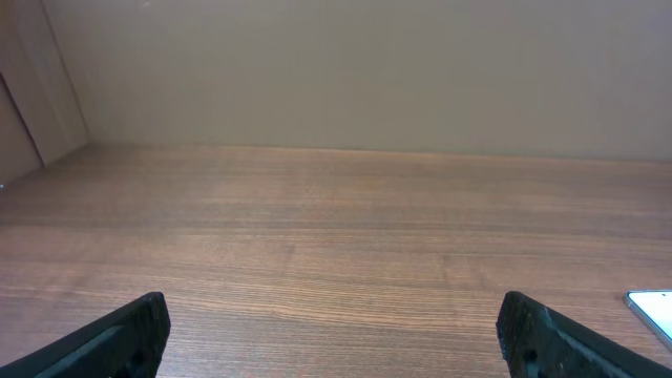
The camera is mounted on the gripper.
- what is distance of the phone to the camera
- 0.305 m.
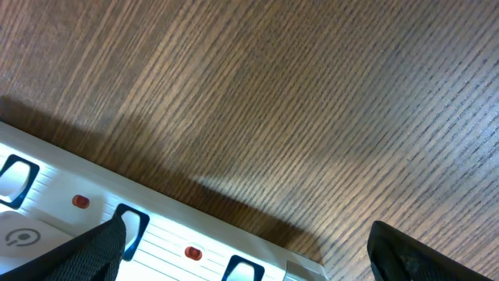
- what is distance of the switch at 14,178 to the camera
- 0.112 m.
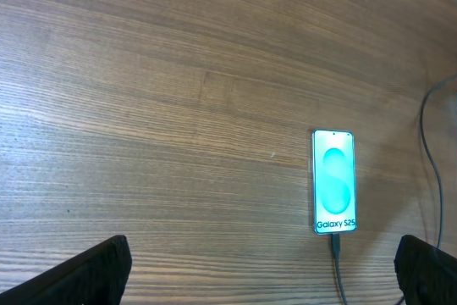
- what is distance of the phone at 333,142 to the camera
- 0.398 m.
